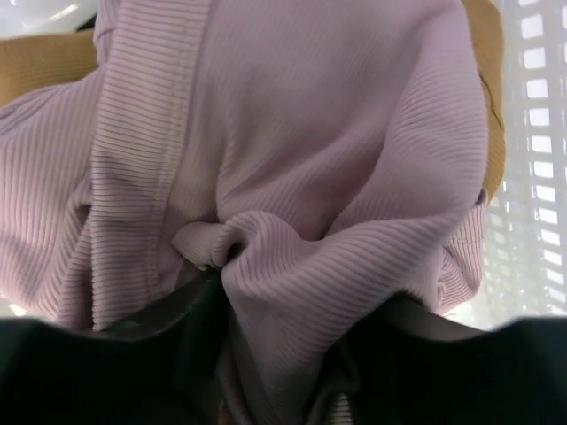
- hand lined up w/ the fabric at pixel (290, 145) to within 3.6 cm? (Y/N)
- N.
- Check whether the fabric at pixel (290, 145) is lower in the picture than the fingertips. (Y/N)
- N.
